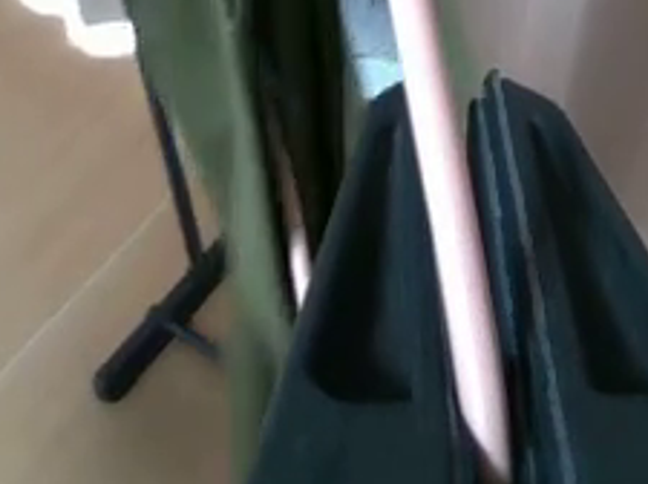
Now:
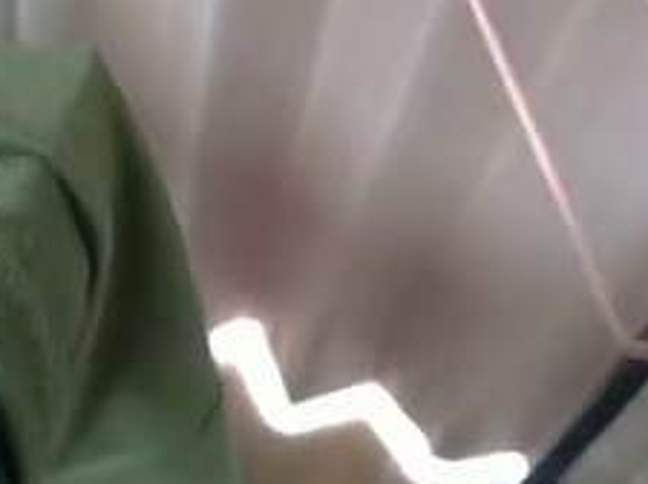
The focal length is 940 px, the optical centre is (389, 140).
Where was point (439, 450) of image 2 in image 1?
out of view
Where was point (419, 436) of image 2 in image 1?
out of view
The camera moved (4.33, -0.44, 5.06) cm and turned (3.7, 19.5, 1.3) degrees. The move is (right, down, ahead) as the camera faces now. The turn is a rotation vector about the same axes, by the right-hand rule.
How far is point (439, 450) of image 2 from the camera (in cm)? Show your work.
In image 1: out of view, so can't triangulate
Depth by eye ≈ 122.5 cm
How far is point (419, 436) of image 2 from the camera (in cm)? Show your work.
In image 1: out of view, so can't triangulate
Depth by eye ≈ 121.7 cm
